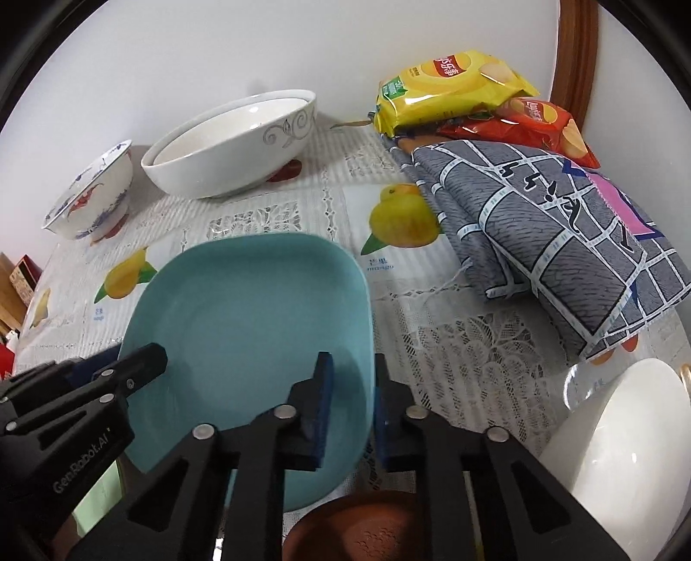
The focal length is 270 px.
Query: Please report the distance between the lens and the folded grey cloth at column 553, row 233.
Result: 10 cm.
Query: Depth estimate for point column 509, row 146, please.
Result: 17 cm.
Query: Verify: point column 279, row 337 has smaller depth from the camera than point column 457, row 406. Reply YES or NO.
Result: NO.
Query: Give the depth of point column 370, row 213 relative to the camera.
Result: 19 cm.
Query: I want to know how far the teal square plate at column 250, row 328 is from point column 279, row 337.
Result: 2 cm.
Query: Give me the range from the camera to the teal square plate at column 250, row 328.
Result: 14 cm.
